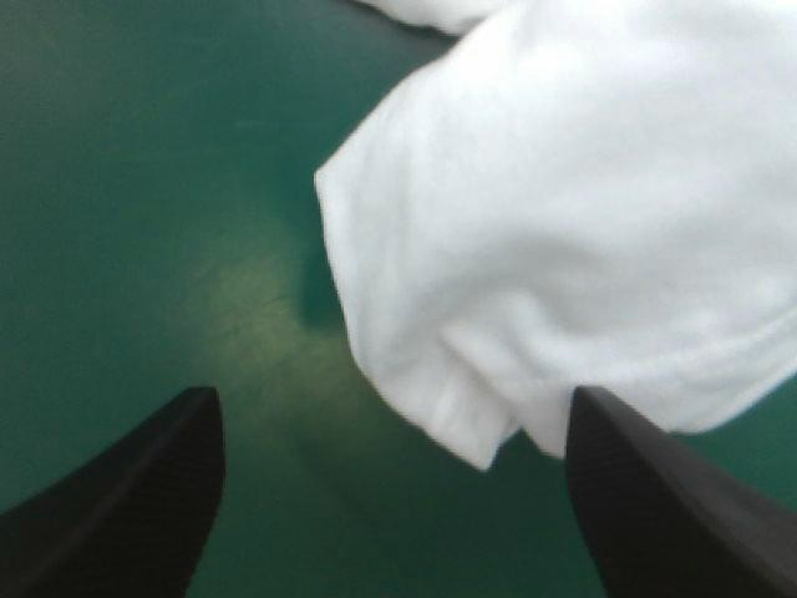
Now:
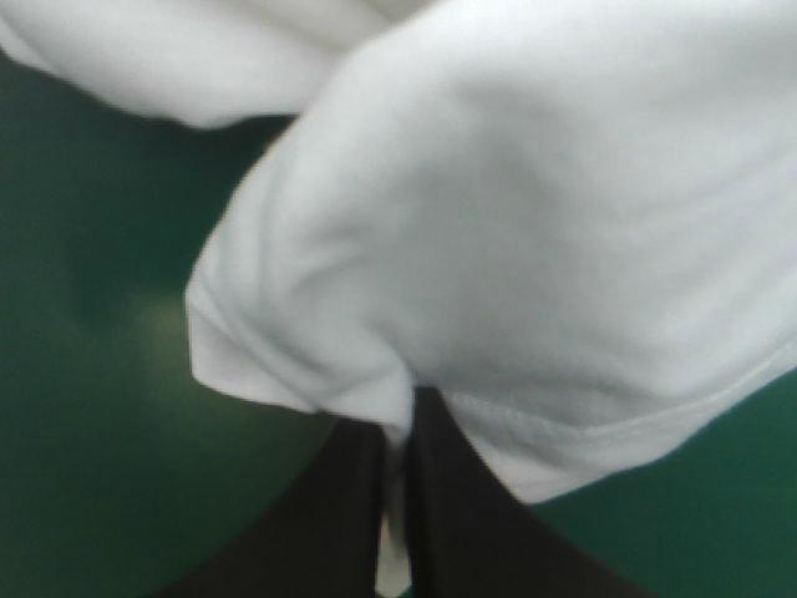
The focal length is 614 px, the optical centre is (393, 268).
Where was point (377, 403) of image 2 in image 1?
moved
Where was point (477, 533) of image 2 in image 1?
on the gripper
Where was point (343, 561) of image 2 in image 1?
on the gripper
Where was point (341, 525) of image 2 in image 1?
on the gripper
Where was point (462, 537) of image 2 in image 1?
on the gripper
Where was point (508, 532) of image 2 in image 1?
on the gripper
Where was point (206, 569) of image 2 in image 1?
on the gripper
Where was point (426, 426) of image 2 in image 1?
on the gripper
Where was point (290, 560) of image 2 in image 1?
on the gripper
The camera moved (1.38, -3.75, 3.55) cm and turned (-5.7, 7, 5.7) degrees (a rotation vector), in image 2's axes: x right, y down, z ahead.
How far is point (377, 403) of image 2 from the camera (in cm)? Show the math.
Same point in image 1: it moved, so can't triangulate
Depth ≈ 10.6 cm
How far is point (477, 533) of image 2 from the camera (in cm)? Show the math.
Same point in image 1: it moves with the camera, so can't triangulate
Depth ≈ 7.0 cm
